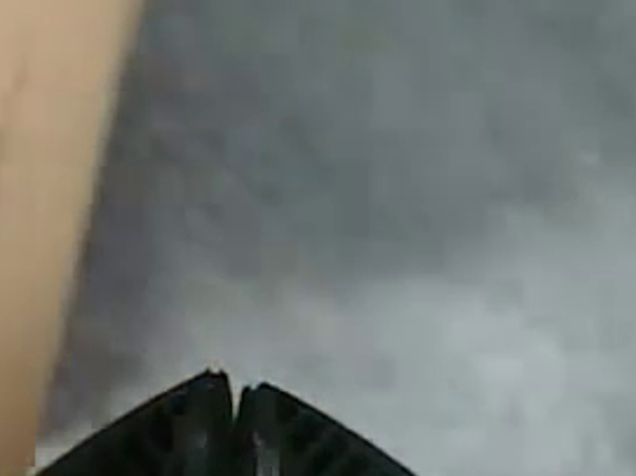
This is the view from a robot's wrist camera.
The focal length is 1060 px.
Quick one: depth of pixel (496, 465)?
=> It's roughly 15.4 centimetres from the lens.
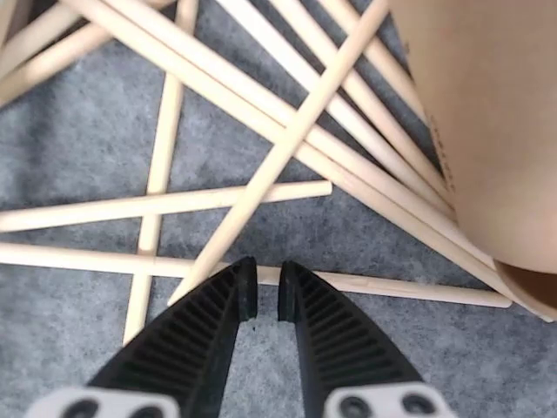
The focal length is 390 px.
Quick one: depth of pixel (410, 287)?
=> It's roughly 13.5 centimetres from the lens.
